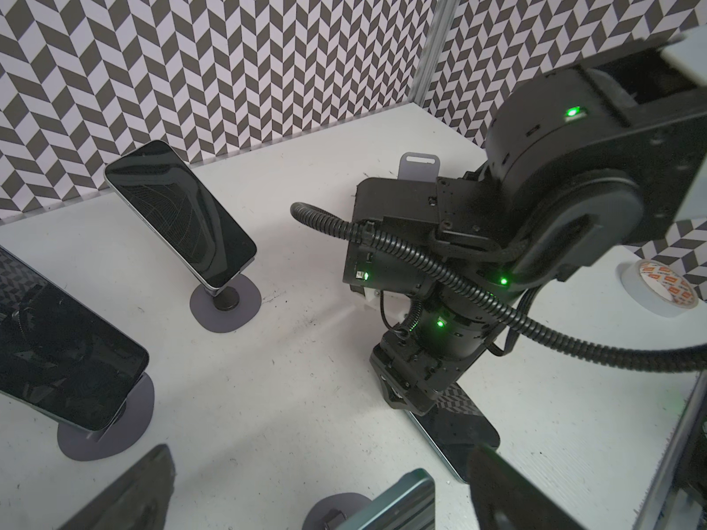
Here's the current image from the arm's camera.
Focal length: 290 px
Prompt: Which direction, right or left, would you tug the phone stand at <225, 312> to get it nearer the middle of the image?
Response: Right

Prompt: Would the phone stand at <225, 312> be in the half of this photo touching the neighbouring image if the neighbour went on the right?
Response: No

